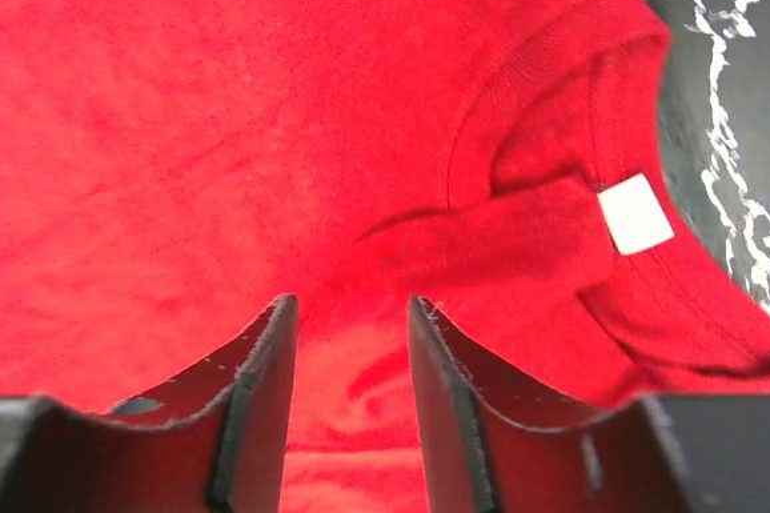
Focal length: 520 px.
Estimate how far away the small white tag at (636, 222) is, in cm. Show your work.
Actual span ≈ 2.8 cm
Opposite edges: (617, 184), (649, 248)
Apparent span = √((649 - 617)² + (248 - 184)²) = 72 px
Depth = focal length × actual span / apparent span = 520 × 2.8 / 72 = 20.2 cm
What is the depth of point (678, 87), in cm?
20.1
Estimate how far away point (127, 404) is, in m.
0.08
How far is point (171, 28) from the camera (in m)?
0.25
